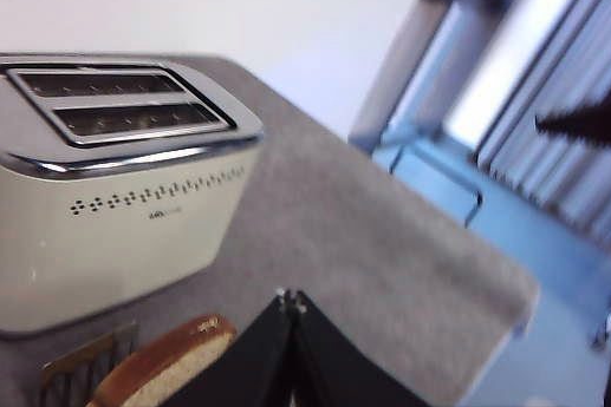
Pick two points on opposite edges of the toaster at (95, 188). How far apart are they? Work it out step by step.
True size: about 22.5 cm
Edge pixels: (95, 57), (95, 312)
Size in the image = 312 - 57 = 255 px
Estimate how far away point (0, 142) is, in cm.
33.9
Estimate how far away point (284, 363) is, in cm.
10.7
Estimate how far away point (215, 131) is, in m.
0.464
